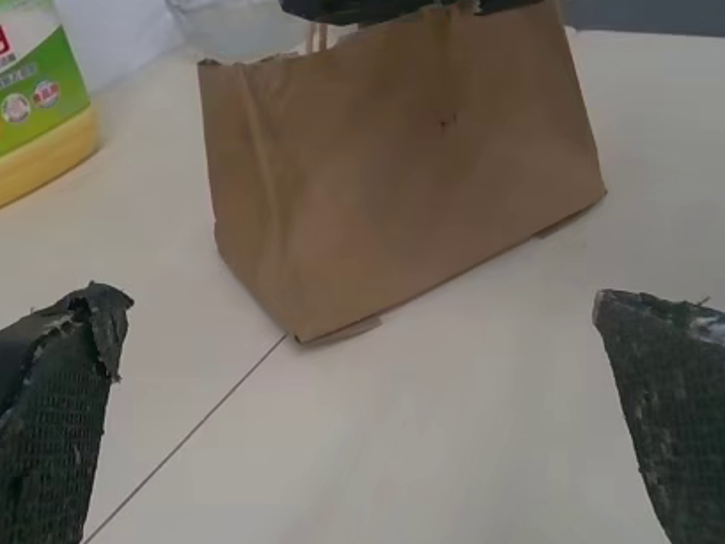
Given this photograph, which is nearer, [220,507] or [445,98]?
[220,507]

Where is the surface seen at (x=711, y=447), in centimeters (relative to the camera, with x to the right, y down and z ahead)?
(3.8, 1.9, 7.9)

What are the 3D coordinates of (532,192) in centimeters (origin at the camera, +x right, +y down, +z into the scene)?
(9.5, -4.6, 40.1)

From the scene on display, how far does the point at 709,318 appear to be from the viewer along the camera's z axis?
0.084 meters

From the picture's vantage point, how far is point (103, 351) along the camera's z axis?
9.2 cm

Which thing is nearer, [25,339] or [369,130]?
[25,339]

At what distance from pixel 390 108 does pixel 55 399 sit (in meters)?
0.308

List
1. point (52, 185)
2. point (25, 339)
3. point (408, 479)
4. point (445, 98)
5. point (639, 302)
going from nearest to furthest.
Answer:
point (25, 339) → point (639, 302) → point (408, 479) → point (445, 98) → point (52, 185)

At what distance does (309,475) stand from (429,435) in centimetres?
5.7

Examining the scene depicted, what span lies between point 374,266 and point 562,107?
0.141 m

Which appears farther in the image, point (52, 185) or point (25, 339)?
point (52, 185)

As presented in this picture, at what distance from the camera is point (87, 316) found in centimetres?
8.8

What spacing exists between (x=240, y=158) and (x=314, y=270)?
0.224 feet

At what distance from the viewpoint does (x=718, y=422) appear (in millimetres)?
78

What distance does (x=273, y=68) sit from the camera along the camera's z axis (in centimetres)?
33.5

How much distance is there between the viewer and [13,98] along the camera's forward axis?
51.1 centimetres

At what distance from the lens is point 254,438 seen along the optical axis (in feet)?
1.087

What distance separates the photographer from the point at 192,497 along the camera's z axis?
1.015 feet

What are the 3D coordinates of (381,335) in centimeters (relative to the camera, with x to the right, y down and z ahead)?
(1.0, 3.4, 37.4)

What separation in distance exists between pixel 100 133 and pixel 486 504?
20.06 inches

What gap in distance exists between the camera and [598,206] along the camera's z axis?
1.428 ft

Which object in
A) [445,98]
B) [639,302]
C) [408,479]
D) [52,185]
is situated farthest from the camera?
[52,185]

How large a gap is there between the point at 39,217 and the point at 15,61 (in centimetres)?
12.1
